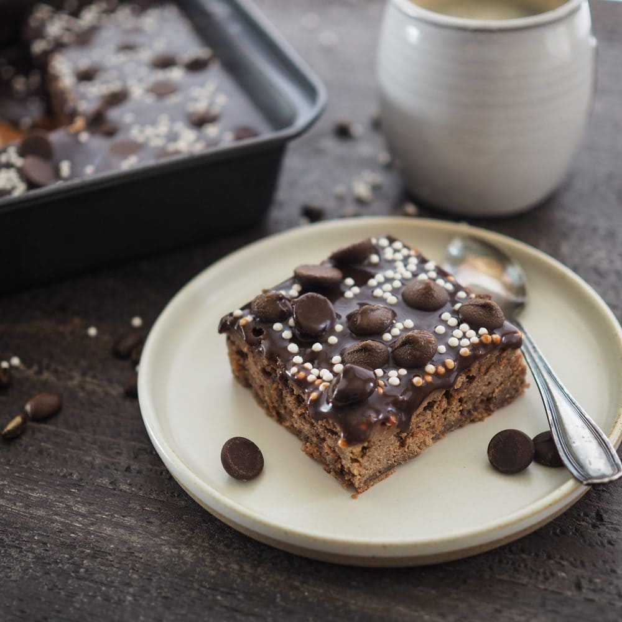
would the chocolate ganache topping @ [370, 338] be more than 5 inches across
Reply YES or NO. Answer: NO.
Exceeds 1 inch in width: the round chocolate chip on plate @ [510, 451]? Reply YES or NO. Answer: NO.
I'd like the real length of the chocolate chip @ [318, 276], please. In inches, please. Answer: Roughly 0.6 inches.
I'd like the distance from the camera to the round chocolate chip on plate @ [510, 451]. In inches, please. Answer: Roughly 11.9 inches.
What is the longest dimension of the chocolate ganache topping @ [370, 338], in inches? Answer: Roughly 3.2 inches.
